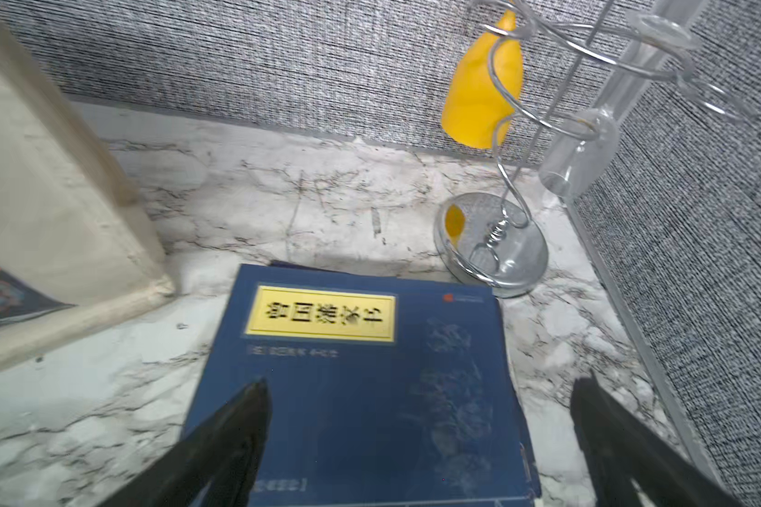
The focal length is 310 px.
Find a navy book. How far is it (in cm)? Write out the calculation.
Pixel: (399, 423)
Edges: (198, 386), (511, 384)
Size in the image = √((511 − 198)² + (386 − 384)²) = 313 px
Actual size ≈ 19.9 cm
Depth = focal length × actual size / size in the image = 310 × 19.9 / 313 = 19.7 cm
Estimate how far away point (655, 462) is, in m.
0.067
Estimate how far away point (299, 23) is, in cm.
39.5
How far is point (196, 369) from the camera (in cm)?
24.7
